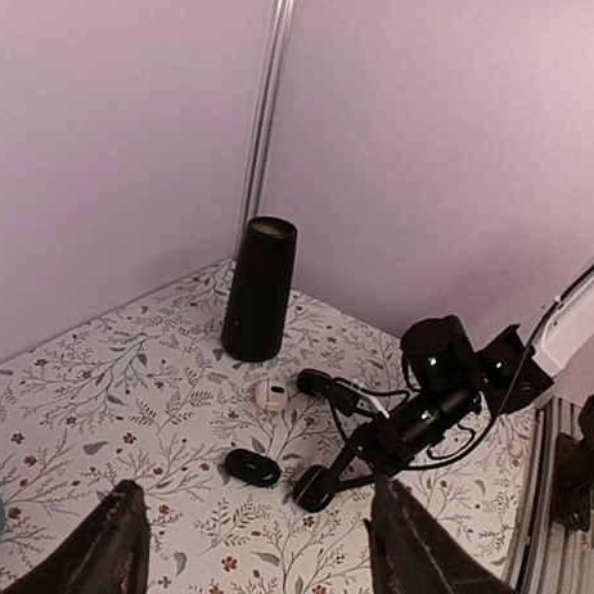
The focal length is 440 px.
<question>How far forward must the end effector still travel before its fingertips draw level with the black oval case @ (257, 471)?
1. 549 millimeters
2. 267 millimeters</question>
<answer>2.</answer>
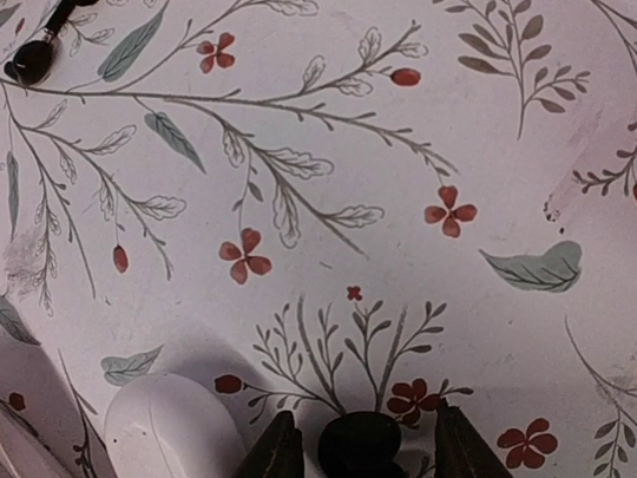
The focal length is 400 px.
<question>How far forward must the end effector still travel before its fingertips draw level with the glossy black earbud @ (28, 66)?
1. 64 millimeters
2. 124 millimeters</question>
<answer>1.</answer>
